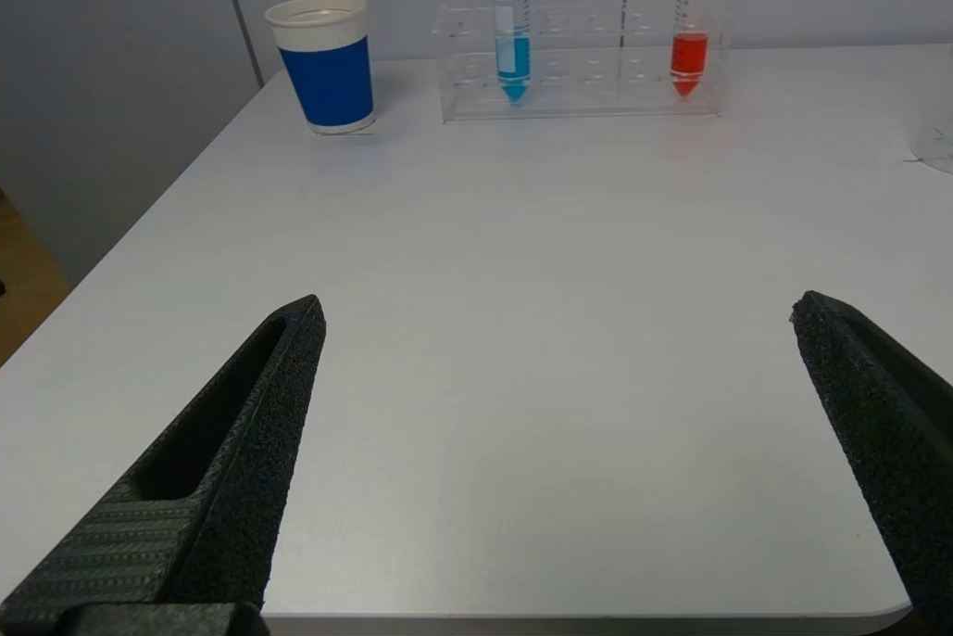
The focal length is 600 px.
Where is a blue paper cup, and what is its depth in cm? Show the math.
Location: (342, 84)
Edges: (287, 69), (369, 62)
Size in pixels = √((369 - 287)² + (69 - 62)²) = 82 px
Physical size ≈ 6.5 cm
Depth = focal length · physical size / size in pixels = 600 · 6.5 / 82 = 47.6 cm
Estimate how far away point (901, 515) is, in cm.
8.6
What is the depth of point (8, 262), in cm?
166.6
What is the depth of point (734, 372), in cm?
29.1
